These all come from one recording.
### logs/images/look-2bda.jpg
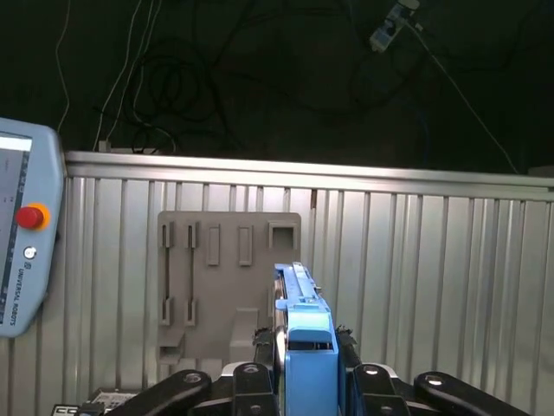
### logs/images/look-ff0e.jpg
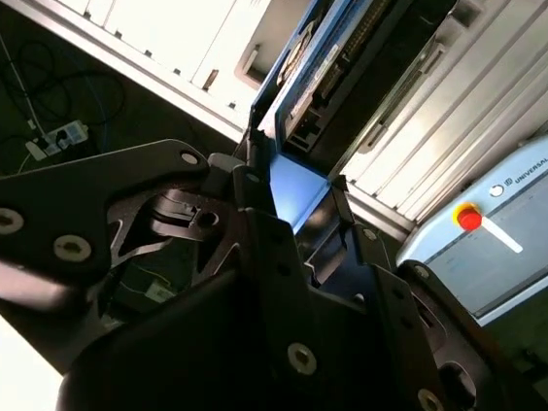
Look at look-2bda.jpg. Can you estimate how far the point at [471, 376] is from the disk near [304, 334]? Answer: 52.0 cm.
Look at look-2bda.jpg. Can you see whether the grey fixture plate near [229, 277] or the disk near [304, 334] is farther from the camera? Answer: The grey fixture plate.
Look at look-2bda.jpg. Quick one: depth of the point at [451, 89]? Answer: 130.7 cm.
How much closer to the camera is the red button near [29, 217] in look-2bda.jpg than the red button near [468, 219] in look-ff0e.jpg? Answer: 7.2 cm.
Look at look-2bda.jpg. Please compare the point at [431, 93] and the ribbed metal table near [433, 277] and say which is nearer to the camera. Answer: The ribbed metal table near [433, 277].
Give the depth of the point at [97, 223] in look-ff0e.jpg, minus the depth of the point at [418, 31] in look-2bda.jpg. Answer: -122.1 cm.
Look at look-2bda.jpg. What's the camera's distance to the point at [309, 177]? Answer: 50.6 cm.
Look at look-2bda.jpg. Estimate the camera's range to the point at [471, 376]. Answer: 52.0 cm.
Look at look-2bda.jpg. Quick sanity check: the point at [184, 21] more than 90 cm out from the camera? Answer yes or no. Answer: Yes.
